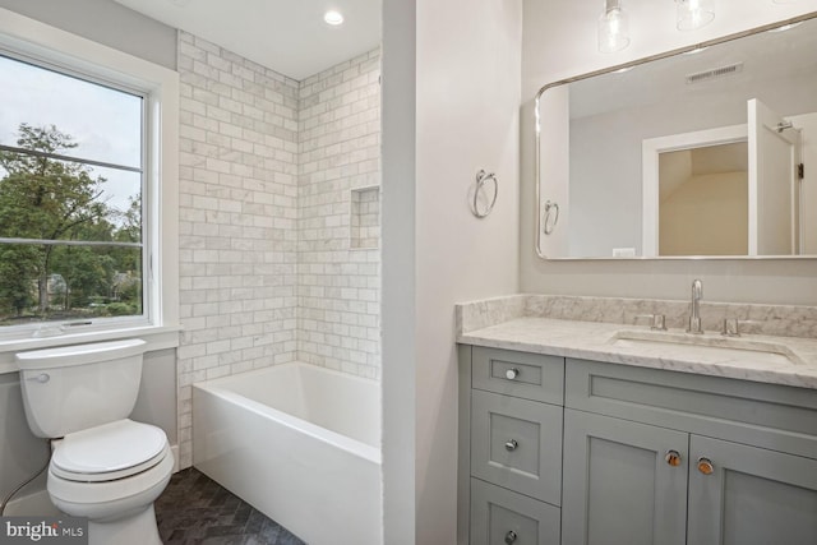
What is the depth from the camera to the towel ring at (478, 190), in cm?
161.4
